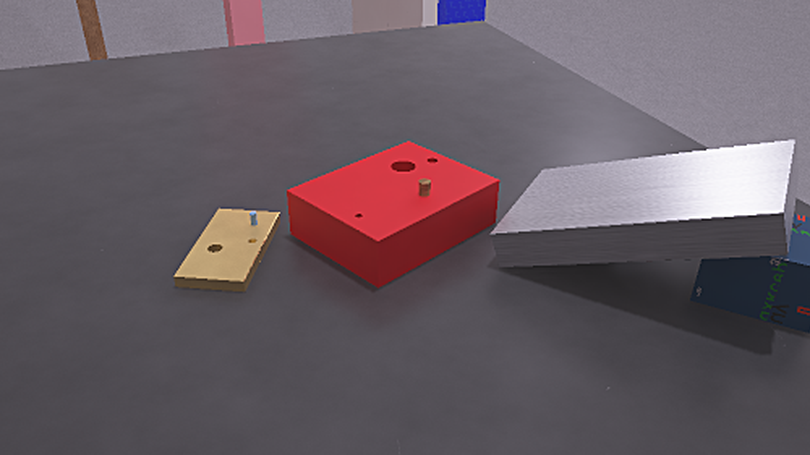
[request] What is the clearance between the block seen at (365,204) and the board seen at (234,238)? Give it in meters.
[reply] 0.014 meters
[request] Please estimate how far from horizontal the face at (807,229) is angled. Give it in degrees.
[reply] 0 deg
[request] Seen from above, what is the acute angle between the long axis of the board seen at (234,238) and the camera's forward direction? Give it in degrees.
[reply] 6 deg
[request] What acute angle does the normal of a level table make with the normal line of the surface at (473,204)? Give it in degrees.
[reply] 89 deg
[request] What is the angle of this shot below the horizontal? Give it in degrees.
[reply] 31 deg
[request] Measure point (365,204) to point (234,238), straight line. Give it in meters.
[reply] 0.117 meters
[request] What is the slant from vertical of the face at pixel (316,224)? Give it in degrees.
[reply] 0 deg
